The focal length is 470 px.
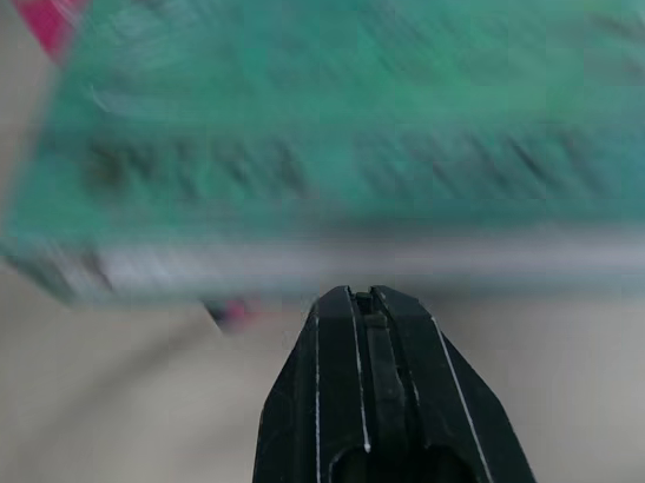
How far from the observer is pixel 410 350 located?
0.068 m

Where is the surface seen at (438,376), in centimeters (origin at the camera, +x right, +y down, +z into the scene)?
(1.6, 1.9, 6.4)

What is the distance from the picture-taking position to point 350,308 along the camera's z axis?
0.083 metres

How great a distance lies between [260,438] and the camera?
6.3cm

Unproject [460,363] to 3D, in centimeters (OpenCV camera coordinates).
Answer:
(2.0, 1.8, 6.8)

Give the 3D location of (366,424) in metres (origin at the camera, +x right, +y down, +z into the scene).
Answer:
(0.006, 0.024, 0.060)

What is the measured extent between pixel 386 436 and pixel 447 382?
0.012 metres

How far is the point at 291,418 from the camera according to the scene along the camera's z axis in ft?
0.202

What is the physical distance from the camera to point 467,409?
0.060 m

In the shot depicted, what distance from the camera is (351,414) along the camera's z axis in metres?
0.061

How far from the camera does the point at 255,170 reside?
12.3 centimetres

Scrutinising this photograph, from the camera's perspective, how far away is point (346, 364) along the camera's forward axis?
6.8 centimetres

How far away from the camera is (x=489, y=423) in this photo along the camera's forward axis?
0.060 m
